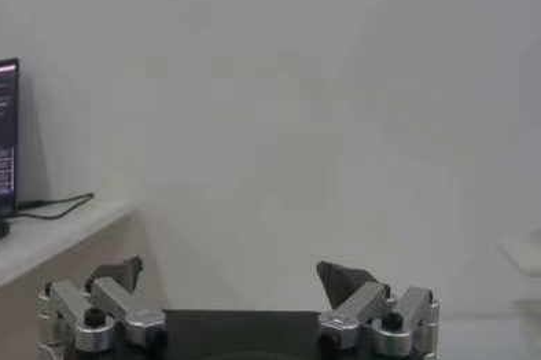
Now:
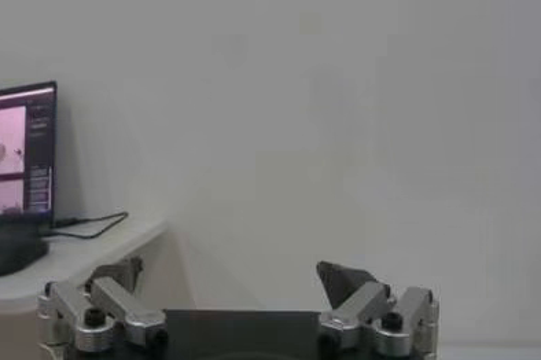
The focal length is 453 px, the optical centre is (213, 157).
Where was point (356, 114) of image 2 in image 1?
[323, 93]
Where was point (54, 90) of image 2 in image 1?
[16, 67]
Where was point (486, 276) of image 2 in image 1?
[447, 252]
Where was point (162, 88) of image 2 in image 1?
[128, 66]
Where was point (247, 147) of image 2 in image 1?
[215, 126]
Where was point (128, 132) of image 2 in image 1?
[94, 111]
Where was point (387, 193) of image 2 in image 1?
[353, 171]
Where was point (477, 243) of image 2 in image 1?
[438, 220]
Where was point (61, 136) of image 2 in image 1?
[24, 116]
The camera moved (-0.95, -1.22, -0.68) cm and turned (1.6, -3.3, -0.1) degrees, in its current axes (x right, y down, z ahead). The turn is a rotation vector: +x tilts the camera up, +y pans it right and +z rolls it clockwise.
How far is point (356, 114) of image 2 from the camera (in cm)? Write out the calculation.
Match in image 1: (323, 93)
Lens distortion: small
Corrected for the turn = (323, 93) rotated by (-1.6, 3.3, 0.1) degrees = (351, 105)
Disparity in y = 105 - 114 = -9 px, too small to triangulate
Estimated depth ~ 65.8 cm
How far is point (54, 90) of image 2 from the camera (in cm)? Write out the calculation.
Match in image 1: (16, 67)
Lens distortion: small
Corrected for the turn = (16, 67) rotated by (-1.6, 3.3, 0.1) degrees = (47, 82)
Disparity in y = 82 - 90 = -8 px, too small to triangulate
Estimated depth ~ 78.5 cm
